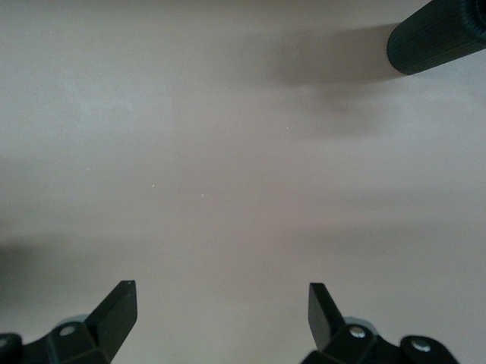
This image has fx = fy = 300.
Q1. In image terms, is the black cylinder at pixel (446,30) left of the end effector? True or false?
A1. false

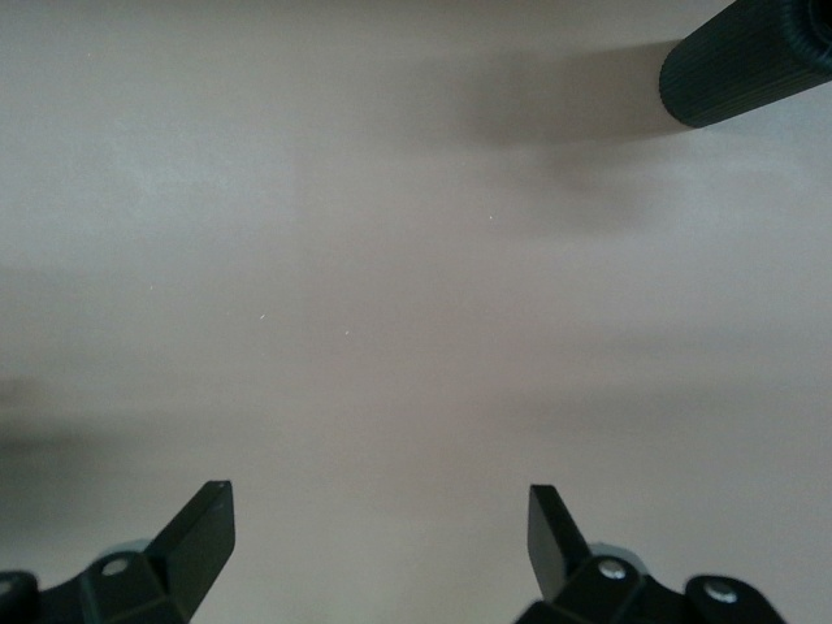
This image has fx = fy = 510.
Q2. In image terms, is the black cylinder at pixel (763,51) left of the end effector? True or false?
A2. false

